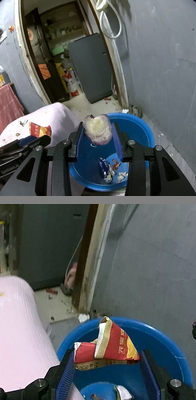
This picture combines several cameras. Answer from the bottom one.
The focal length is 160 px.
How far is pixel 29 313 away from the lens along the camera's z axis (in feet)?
0.65

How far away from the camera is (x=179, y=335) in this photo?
0.61 metres

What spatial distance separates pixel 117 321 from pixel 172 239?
1.525 ft

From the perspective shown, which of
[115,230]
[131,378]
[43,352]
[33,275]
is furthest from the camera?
[33,275]

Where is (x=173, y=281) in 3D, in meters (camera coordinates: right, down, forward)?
(0.321, -0.091, 0.604)

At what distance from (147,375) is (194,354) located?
631 mm

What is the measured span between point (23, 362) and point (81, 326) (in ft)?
0.65

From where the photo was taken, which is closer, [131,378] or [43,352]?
[43,352]

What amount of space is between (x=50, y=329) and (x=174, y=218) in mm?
639

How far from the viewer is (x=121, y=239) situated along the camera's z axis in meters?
0.82

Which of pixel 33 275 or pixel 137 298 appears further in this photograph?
pixel 33 275

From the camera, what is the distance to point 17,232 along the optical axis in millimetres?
883

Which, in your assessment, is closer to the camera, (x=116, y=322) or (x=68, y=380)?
(x=68, y=380)

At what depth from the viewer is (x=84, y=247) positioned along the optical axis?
0.86 metres

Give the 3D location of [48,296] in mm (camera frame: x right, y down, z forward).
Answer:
(-380, -42, 1137)

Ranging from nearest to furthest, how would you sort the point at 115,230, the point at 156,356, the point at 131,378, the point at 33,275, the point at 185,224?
the point at 156,356, the point at 131,378, the point at 185,224, the point at 115,230, the point at 33,275

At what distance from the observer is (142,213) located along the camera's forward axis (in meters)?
0.66

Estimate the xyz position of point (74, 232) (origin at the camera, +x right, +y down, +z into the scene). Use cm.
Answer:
(-18.1, -52.0, 105.4)

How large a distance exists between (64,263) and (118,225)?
1.775ft

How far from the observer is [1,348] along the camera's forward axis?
134 mm

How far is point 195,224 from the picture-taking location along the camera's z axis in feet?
1.52

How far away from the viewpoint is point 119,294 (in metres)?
0.90

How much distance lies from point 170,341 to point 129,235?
24.53 inches
